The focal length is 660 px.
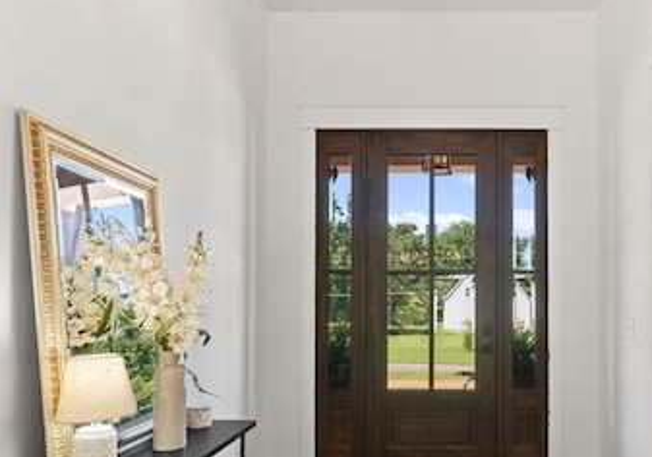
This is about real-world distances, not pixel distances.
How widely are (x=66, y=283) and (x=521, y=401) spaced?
3.10m

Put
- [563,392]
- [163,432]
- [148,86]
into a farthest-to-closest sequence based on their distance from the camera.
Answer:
[563,392] → [148,86] → [163,432]

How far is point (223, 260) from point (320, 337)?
3.42 ft

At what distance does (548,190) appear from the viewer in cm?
423

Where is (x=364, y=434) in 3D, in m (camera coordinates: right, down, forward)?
(0.26, 1.37, 4.28)

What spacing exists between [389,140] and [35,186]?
9.29 ft

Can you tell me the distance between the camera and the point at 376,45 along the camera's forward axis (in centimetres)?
450

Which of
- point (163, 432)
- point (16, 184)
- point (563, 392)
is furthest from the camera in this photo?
point (563, 392)

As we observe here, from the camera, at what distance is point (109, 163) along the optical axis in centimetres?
236

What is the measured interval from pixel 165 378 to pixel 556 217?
2.83 meters

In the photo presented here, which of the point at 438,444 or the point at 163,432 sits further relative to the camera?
the point at 438,444

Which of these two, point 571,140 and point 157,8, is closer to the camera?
point 157,8

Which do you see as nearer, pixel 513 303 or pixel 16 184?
pixel 16 184

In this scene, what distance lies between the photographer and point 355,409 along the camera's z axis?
4.32 metres

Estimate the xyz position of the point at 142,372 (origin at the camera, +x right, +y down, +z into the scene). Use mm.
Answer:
(-644, 523, 2450)

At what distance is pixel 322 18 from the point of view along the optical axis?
458 cm

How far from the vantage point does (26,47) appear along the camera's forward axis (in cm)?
203

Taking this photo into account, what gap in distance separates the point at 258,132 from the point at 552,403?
8.42 feet

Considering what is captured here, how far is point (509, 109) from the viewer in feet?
14.1

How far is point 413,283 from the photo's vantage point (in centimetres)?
436

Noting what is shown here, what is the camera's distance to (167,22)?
2995 mm

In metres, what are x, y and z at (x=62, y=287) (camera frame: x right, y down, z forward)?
(-0.73, 0.18, 2.00)

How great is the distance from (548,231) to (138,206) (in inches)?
105
